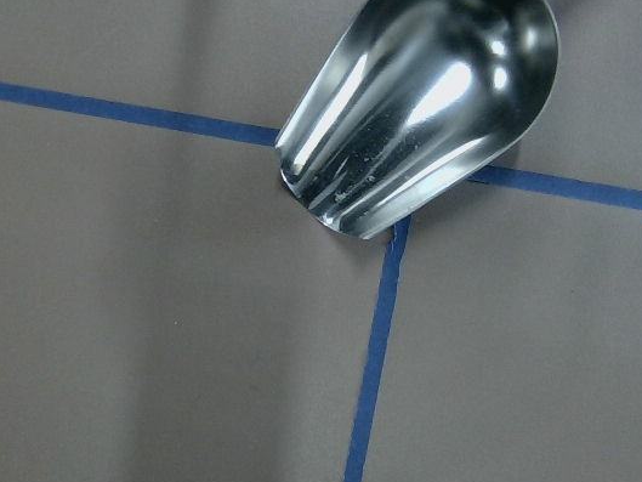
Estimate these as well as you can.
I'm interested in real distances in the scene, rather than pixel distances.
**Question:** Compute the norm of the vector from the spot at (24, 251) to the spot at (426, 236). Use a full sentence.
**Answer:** The 3D distance between the spot at (24, 251) and the spot at (426, 236) comes to 23.0 cm.

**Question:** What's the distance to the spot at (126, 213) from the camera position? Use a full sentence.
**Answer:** The photo places the spot at (126, 213) at a depth of 31.8 cm.

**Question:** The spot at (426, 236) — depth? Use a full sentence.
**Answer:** From where the picture was taken, the spot at (426, 236) is about 31.0 cm away.

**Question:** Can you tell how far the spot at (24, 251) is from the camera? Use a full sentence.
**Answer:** In this image, the depth of the spot at (24, 251) is roughly 32.2 cm.

